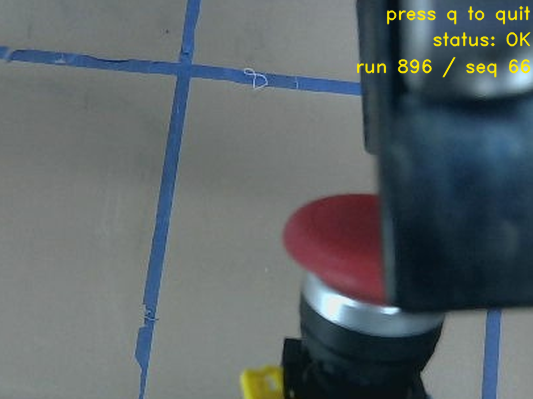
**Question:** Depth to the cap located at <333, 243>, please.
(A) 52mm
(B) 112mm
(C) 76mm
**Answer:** B

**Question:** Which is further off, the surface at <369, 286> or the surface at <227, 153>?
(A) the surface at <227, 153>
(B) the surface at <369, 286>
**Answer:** A

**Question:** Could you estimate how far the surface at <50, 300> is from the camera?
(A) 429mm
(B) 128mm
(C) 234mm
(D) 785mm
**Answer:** A

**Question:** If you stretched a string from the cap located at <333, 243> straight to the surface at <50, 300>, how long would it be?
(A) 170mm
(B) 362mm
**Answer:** B

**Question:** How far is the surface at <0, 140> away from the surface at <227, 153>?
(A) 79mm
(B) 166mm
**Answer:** B

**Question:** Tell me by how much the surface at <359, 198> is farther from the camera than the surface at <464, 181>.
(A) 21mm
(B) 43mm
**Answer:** B

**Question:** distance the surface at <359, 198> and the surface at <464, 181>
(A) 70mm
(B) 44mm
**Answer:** B

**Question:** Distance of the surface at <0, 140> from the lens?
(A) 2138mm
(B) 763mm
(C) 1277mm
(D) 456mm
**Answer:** D

